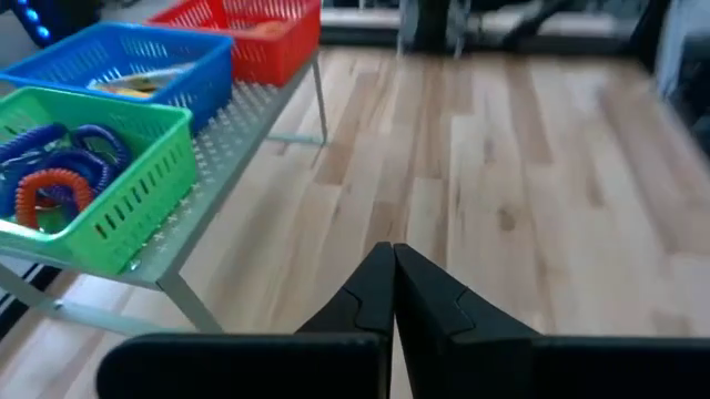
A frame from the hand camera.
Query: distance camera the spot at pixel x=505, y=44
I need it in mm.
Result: roughly 665 mm
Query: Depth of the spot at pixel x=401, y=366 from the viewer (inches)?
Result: roughly 12.0 in
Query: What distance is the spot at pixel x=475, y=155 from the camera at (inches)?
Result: roughly 18.9 in
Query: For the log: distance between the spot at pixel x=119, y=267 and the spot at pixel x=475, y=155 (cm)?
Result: roughly 41.3 cm
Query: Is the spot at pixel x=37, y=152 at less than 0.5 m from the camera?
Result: yes
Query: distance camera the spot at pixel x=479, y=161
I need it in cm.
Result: roughly 47.0 cm
